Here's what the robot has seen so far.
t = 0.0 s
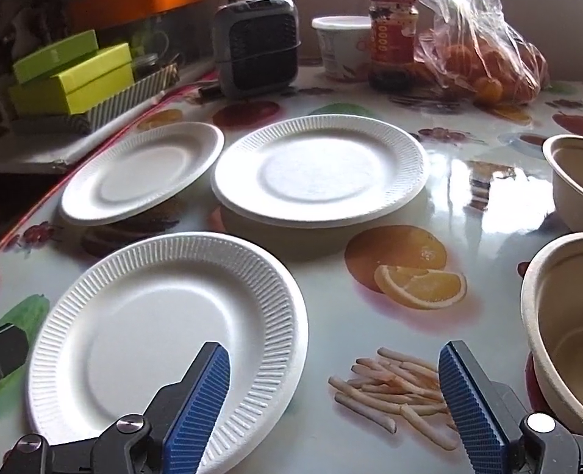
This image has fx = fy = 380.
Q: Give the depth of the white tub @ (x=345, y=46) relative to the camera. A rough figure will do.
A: I'd say 19 inches.
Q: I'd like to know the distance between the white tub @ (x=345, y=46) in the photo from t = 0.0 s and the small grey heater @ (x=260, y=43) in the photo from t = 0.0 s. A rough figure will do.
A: Around 5 inches, point to point.
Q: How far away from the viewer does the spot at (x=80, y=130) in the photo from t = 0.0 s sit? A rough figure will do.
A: Approximately 20 inches.
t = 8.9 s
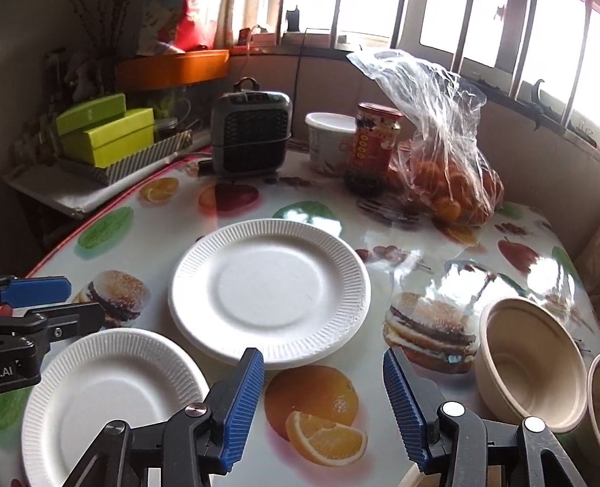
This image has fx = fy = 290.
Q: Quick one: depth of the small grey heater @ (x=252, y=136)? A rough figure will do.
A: Close to 15 inches.
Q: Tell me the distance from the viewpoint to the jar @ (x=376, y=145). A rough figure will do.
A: 15 inches or so.
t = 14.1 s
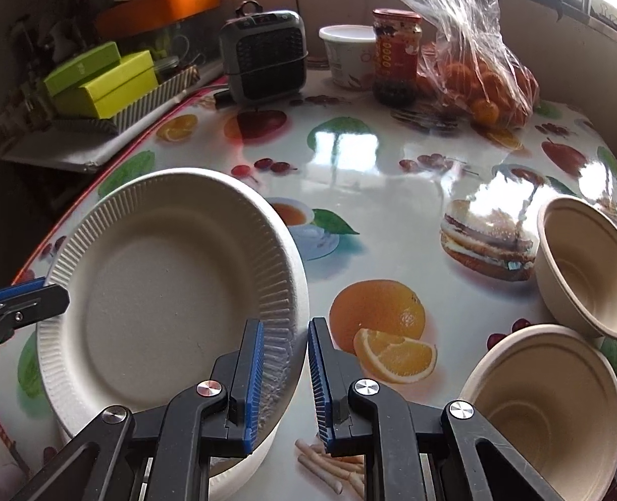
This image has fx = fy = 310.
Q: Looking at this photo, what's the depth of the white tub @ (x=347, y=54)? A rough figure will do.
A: 15 inches.
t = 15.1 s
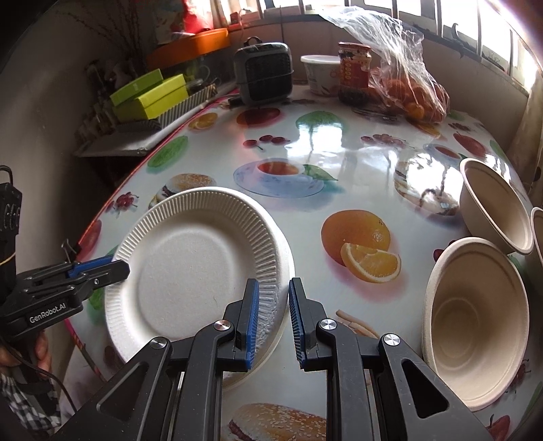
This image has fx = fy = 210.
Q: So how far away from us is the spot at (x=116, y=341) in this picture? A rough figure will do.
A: The camera is 5 inches from the spot at (x=116, y=341).
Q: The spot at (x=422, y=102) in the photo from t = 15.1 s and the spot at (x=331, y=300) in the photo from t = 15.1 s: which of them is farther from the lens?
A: The spot at (x=422, y=102) in the photo from t = 15.1 s is further.
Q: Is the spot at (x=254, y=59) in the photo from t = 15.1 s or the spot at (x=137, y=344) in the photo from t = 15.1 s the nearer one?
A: The nearer one is the spot at (x=137, y=344) in the photo from t = 15.1 s.
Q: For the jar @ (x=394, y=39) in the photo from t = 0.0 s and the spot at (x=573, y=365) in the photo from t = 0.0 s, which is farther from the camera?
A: The jar @ (x=394, y=39) in the photo from t = 0.0 s is deeper.
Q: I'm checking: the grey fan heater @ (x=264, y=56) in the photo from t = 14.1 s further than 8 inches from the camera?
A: Yes
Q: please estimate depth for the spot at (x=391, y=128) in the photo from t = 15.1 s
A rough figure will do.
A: Roughly 11 inches from the viewpoint.
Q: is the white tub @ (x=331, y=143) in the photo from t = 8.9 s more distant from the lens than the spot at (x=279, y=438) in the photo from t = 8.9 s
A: Yes
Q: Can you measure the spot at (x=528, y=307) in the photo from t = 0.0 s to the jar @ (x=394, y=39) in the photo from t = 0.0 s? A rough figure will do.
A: I'd say 16 inches.
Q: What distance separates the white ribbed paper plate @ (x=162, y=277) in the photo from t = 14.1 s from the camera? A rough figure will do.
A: Roughly 6 inches from the viewpoint.
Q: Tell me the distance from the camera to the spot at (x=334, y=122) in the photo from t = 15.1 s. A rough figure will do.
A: 12 inches, roughly.
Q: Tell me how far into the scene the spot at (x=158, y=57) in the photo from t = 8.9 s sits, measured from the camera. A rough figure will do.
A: That's 19 inches.
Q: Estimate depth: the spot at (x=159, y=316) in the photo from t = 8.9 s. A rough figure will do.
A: The spot at (x=159, y=316) in the photo from t = 8.9 s sits about 9 inches away.
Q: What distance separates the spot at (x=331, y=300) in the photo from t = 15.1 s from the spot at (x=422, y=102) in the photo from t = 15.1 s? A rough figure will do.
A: Approximately 16 inches.
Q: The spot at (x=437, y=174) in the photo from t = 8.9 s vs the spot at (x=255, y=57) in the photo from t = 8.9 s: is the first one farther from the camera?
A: No
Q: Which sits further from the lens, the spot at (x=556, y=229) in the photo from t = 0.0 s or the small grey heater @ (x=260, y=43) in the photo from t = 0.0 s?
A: The small grey heater @ (x=260, y=43) in the photo from t = 0.0 s lies farther out.
